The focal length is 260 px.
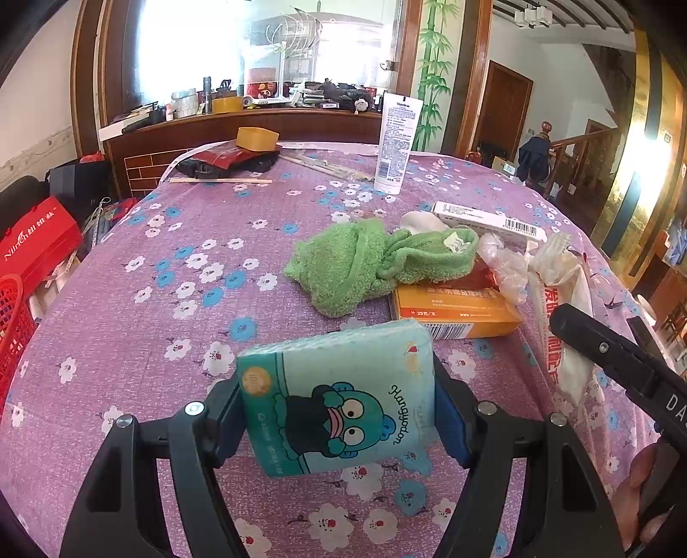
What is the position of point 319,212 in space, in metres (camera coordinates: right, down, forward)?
(-0.027, -0.091, 0.319)

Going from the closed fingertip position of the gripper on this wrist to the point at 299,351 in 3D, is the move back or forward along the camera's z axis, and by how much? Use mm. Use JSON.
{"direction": "back", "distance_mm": 42}

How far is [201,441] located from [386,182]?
0.402 m

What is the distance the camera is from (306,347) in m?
0.089

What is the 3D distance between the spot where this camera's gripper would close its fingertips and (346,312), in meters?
0.052

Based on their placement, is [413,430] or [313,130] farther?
[313,130]

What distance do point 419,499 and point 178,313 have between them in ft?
0.688

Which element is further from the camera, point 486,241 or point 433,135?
point 433,135

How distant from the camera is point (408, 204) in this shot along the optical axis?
14.40 inches

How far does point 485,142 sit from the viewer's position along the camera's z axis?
11.419 feet

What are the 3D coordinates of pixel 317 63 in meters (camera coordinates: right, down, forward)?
(-0.087, -0.809, 0.703)

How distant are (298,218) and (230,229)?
0.083 m

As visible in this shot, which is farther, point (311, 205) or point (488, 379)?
point (311, 205)

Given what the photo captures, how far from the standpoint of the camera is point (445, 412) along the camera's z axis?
0.261 ft

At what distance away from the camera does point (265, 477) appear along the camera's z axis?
10.7cm

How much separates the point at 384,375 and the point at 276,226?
0.791 feet

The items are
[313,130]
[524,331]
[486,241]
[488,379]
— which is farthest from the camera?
[313,130]

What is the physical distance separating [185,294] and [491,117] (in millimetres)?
4970

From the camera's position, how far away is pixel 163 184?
0.363 meters

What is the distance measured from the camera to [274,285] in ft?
0.715

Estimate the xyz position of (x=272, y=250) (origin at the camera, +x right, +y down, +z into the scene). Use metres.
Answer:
(-0.068, -0.035, 0.255)

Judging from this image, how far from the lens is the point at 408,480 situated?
110 mm

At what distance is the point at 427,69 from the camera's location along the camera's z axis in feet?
2.281

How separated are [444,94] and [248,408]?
1.118 meters

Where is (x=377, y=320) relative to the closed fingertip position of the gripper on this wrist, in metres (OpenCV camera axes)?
(0.028, -0.008, 0.069)

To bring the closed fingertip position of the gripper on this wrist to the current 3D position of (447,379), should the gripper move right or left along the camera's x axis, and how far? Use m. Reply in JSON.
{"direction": "right", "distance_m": 0.040}

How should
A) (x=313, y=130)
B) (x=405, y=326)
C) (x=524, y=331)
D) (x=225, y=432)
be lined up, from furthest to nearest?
(x=313, y=130), (x=524, y=331), (x=405, y=326), (x=225, y=432)
